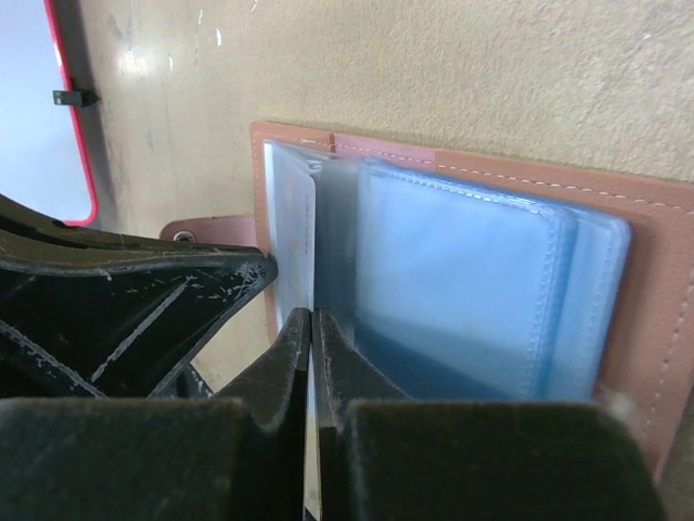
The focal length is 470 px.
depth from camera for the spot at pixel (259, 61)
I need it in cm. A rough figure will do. roughly 18 cm
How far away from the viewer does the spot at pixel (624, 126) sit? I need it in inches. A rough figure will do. roughly 3 in
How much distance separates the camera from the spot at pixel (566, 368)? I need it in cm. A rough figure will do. roughly 10 cm
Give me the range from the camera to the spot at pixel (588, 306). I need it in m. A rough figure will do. roughly 0.09 m
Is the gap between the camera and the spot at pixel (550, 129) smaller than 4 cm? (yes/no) no
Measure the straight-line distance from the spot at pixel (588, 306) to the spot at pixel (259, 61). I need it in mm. roughly 146 mm
